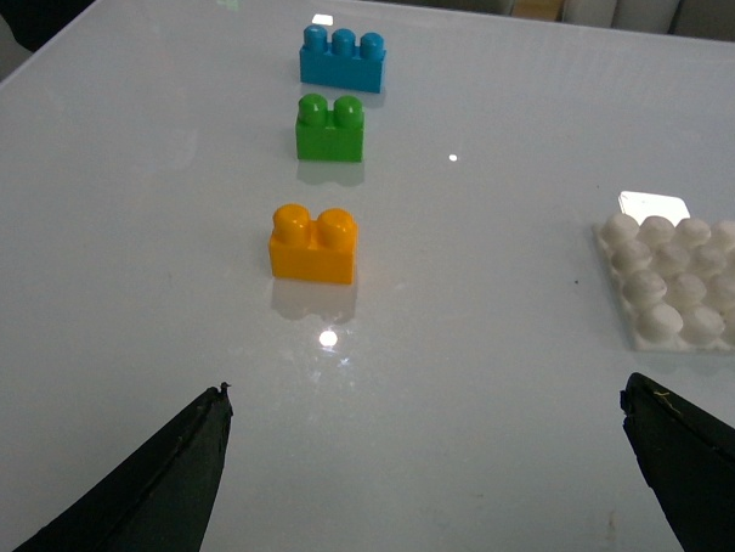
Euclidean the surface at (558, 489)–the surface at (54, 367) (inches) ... 13.1
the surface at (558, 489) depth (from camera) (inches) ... 11.4
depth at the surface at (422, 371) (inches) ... 13.3
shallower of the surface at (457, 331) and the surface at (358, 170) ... surface at (457, 331)
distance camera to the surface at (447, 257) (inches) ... 16.0
